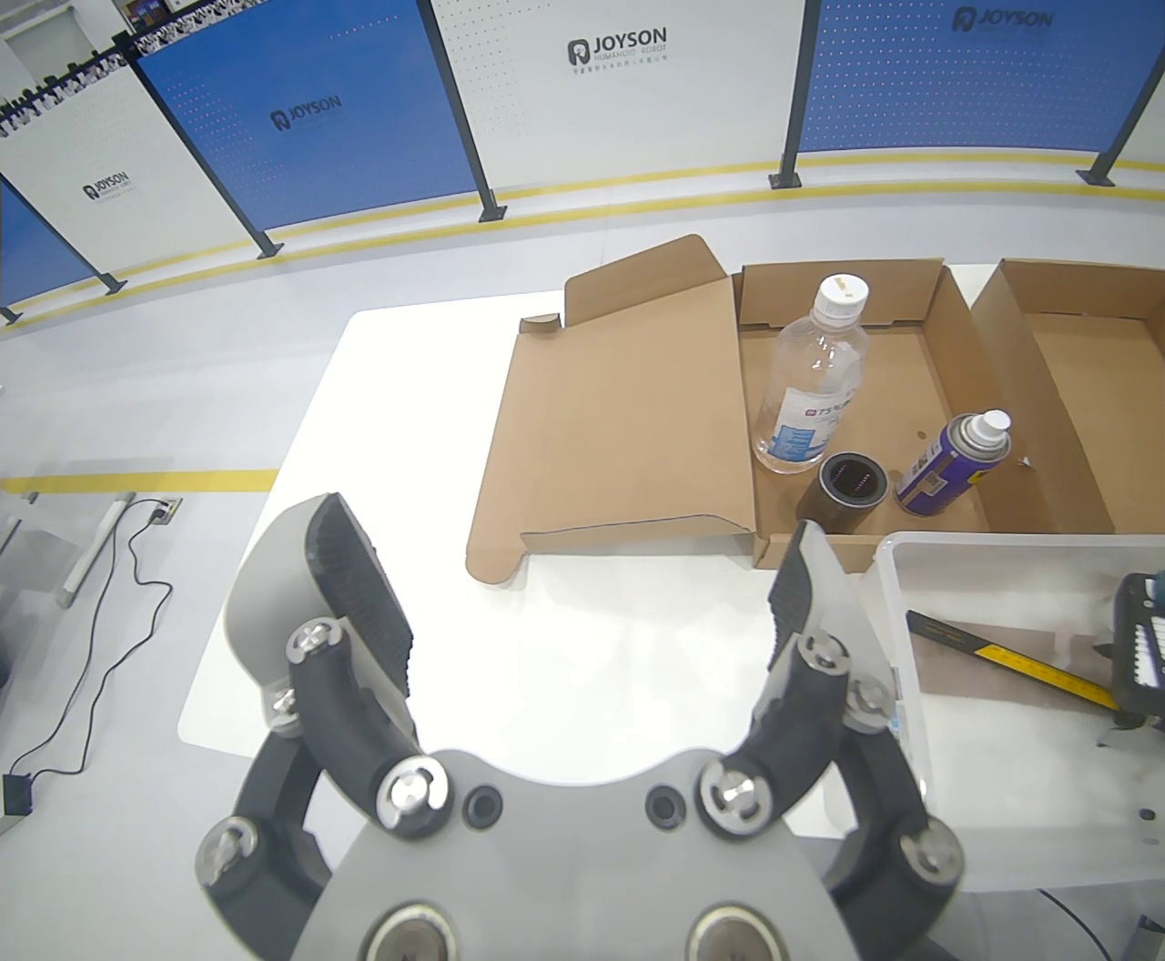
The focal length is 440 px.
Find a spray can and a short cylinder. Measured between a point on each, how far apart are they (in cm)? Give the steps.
Spray can: pixel (950, 460), depth ≈ 31.3 cm
Short cylinder: pixel (846, 490), depth ≈ 34.5 cm
Difference in the image plane ≈ 6.6 cm
Depth difference = 34.5 − 31.3 = 3.2 cm
Straight-line distance = √(difference in the image plane² + depth difference²) = √(6.6² + 3.2²) = 7.3 cm
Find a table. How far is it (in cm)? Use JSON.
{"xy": [582, 621], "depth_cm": 38.8}
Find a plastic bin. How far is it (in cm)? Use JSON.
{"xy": [1003, 539], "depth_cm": 27.0}
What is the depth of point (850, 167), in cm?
194.0
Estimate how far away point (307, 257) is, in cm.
244.7
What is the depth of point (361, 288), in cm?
215.8
